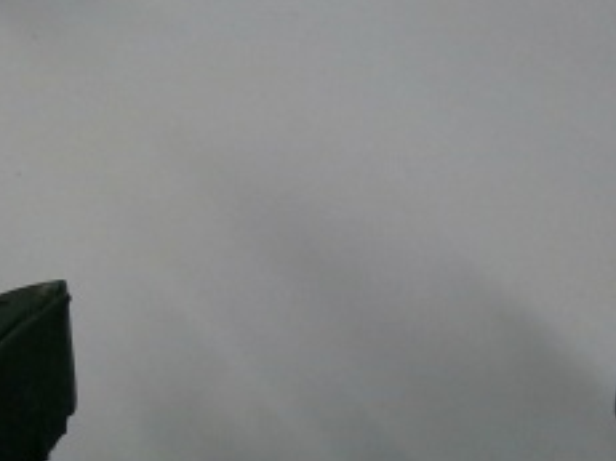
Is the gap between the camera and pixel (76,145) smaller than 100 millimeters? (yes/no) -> No
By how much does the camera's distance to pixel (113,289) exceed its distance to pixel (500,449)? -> 25 millimeters
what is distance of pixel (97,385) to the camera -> 144 millimeters
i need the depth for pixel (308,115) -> 203 millimeters
